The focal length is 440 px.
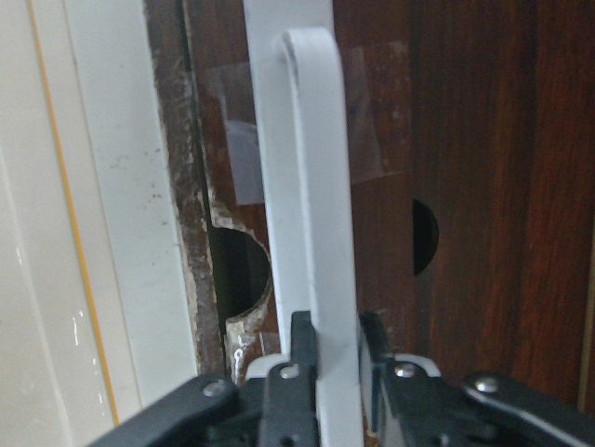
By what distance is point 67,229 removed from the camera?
0.573 feet

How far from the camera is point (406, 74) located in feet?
0.57

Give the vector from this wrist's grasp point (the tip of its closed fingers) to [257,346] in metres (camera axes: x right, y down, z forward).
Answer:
(-0.032, 0.015, 0.028)

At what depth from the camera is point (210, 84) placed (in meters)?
0.16

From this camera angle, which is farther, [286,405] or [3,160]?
[3,160]

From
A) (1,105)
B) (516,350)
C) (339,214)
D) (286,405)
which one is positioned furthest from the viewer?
(516,350)

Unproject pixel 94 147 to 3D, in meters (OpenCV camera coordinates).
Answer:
(-0.082, -0.029, 0.168)

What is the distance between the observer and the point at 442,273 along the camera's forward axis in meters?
0.20

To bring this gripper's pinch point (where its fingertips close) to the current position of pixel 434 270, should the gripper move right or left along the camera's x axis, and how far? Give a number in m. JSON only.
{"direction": "right", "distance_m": 0.047}

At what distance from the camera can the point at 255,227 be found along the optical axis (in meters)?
0.17

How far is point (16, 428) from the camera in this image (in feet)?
0.63

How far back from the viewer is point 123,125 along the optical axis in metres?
0.17

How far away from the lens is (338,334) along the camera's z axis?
13.7 centimetres

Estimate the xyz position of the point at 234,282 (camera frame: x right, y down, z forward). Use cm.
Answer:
(-2.9, 2.5, 18.3)

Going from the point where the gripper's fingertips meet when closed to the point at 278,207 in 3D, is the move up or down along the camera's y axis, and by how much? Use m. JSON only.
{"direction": "up", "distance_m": 0.044}

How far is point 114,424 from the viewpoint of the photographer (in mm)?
197

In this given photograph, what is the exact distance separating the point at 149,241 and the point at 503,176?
0.15m

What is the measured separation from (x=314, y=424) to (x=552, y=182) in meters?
0.17

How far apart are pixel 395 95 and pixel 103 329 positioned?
156mm

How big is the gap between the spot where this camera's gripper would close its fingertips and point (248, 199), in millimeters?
59

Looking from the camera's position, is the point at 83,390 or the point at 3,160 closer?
the point at 3,160

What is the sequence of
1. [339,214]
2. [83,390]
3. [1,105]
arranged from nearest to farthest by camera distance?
[339,214] < [1,105] < [83,390]

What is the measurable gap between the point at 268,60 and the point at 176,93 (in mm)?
45

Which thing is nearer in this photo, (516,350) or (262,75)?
(262,75)

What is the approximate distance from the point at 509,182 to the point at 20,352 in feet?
0.73

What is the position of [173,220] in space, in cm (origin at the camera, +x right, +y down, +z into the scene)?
(-5.4, -0.1, 17.8)

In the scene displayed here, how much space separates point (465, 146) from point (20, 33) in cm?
17.8
